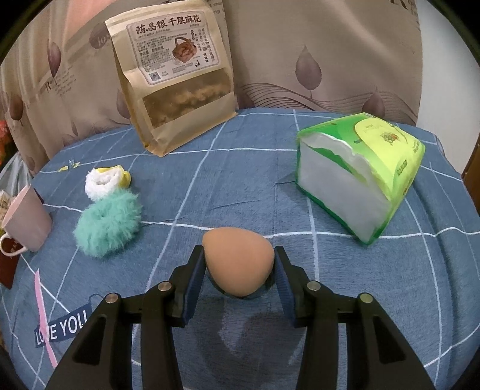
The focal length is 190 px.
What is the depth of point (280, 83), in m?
0.29
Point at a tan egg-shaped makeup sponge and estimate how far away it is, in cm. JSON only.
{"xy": [238, 265], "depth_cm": 10.0}
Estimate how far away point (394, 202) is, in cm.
8.9
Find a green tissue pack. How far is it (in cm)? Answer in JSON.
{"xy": [357, 177], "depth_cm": 10.1}
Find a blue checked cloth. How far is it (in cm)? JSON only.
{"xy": [240, 180], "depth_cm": 19.0}
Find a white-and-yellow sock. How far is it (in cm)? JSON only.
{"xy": [104, 180], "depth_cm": 16.4}
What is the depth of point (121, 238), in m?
0.14
